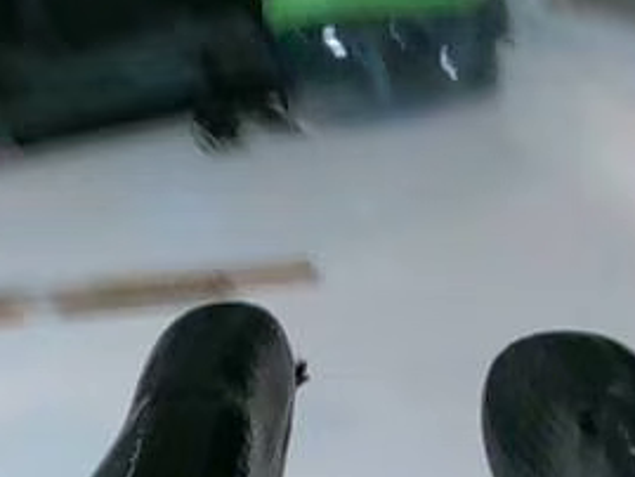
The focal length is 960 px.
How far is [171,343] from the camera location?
0.092 meters

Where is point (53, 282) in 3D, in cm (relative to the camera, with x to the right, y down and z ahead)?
(-13.5, 2.3, 49.0)

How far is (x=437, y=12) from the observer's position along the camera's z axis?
68.2 centimetres

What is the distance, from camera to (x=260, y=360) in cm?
9.0

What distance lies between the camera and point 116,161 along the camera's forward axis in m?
0.777

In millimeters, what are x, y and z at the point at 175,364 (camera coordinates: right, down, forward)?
(-13, 11, 85)

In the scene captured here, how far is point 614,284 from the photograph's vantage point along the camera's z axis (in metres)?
0.365

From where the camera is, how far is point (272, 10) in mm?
744

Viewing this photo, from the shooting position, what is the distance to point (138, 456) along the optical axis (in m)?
0.070

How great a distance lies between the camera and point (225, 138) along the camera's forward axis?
29.95 inches

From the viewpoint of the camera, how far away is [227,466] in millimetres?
69
